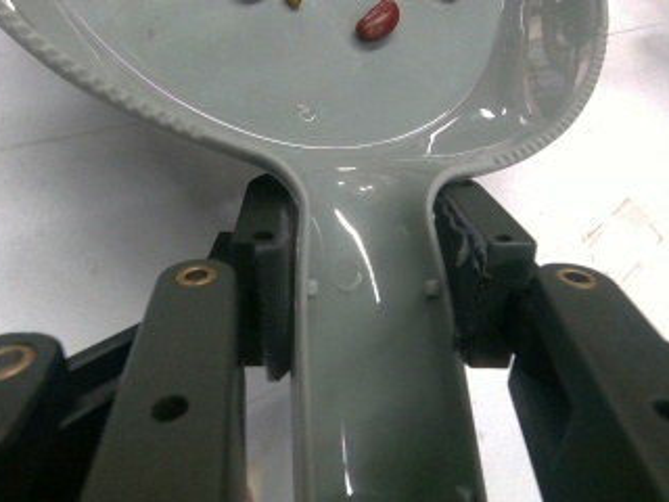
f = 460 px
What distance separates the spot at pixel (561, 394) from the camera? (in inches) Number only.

2.7

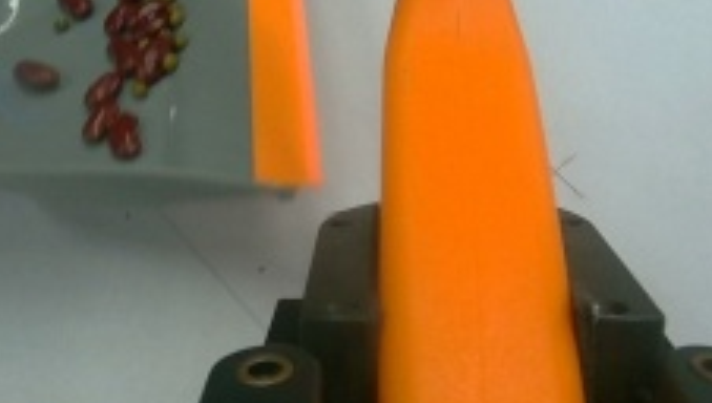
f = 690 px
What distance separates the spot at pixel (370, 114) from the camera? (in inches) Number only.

9.5

